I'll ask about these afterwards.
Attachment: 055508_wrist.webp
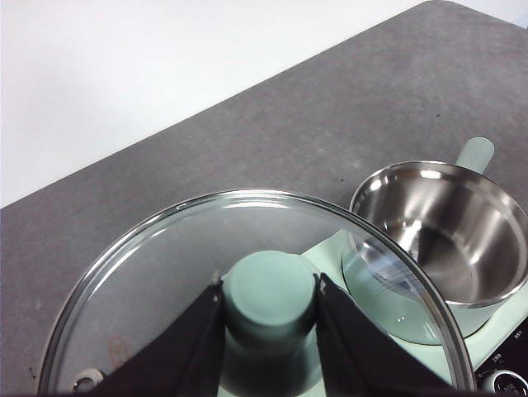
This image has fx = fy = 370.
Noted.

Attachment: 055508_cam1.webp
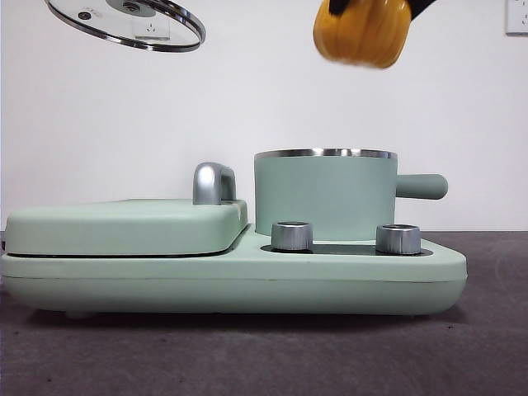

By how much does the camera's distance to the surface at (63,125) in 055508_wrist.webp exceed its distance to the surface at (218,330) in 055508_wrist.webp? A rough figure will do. 444 mm
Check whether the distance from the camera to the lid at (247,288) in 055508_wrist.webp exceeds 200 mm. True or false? false
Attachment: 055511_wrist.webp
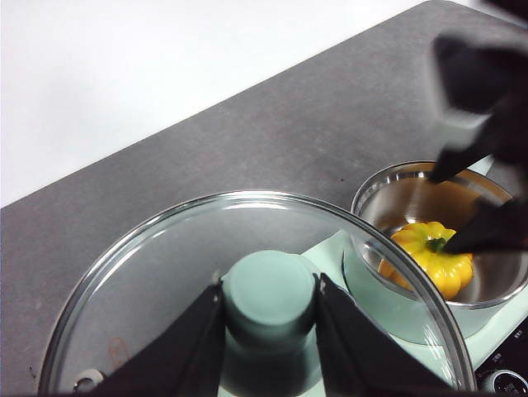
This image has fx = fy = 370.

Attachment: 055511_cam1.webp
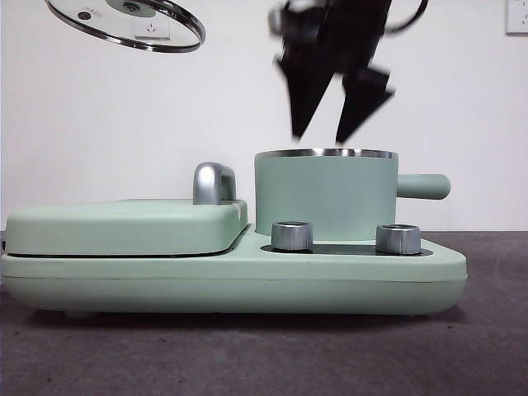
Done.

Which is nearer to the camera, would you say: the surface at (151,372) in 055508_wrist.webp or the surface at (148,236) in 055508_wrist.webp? the surface at (151,372) in 055508_wrist.webp
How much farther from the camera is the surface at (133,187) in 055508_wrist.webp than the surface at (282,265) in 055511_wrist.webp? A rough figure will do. 468 mm
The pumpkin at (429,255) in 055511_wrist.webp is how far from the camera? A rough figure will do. 350 mm
